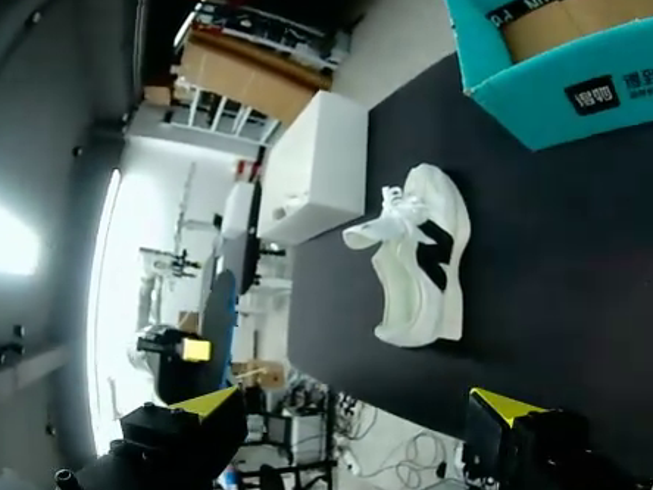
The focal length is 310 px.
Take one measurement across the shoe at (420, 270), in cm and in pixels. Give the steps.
True size: about 24.4 cm
Edges: (392, 186), (443, 337)
Apparent size = sqrt((443 - 392)^2 + (337 - 186)^2) = 159 px
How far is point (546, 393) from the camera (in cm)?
31.3
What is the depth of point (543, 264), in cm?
33.9
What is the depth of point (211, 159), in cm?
476.5
